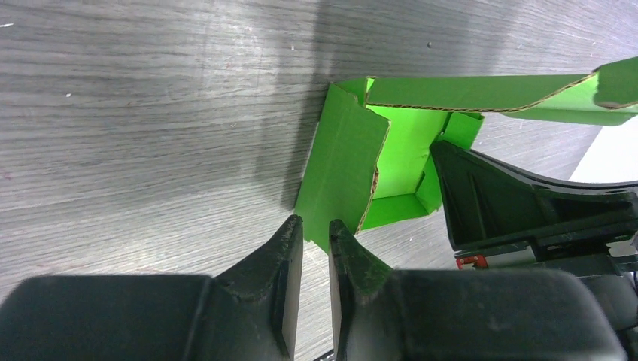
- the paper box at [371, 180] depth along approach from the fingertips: 10 millimeters
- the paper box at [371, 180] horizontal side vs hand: right
